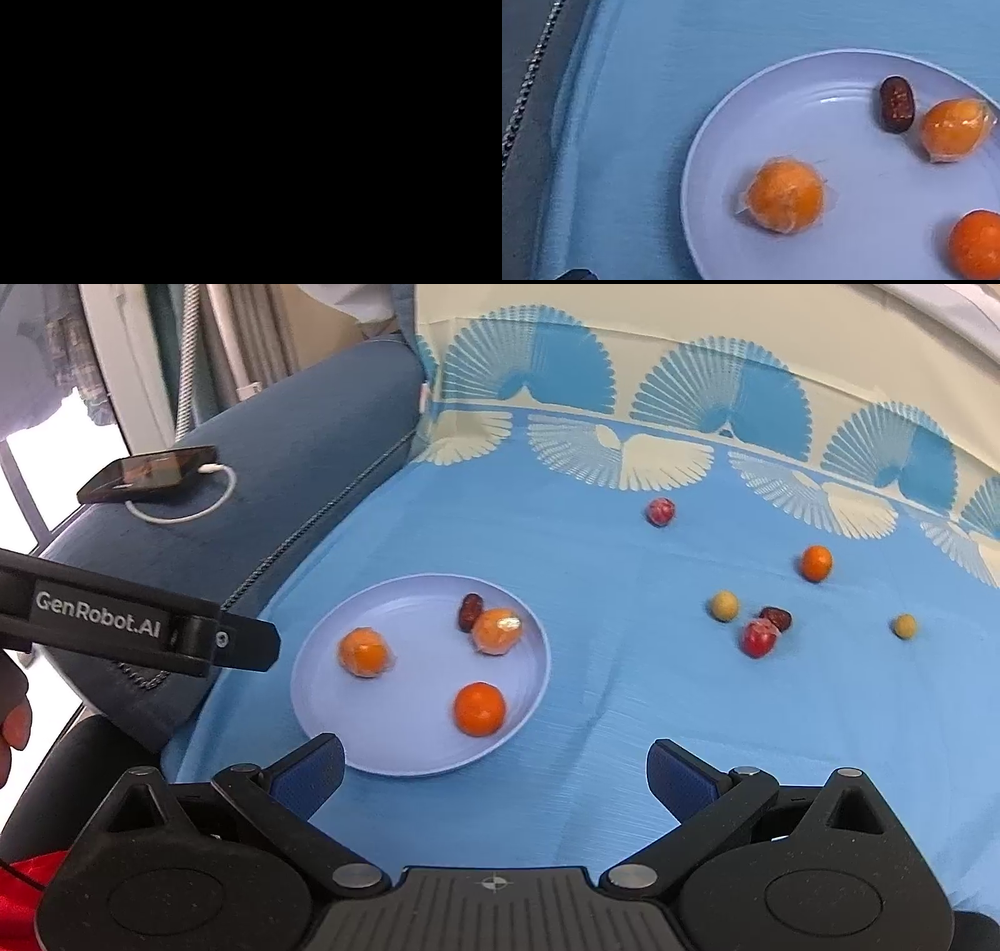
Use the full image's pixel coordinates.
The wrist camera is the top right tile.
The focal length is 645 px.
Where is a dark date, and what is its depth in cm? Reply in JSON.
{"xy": [897, 104], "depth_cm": 36.9}
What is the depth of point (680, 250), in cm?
31.7
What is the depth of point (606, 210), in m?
0.32
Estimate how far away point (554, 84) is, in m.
0.35
